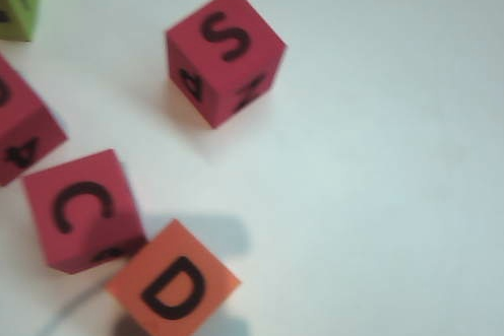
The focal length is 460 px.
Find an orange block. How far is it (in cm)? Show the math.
Position in the image: (173, 285)
Edges: (137, 322), (208, 250)
Size in the image = √((208 - 137)² + (322 - 250)²) = 101 px
Physical size ≈ 5.1 cm
Depth = focal length · physical size / size in the image = 460 · 5.1 / 101 = 23.2 cm
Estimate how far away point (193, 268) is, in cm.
23.8
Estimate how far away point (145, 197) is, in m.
0.296
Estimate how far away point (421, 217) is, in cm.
30.3
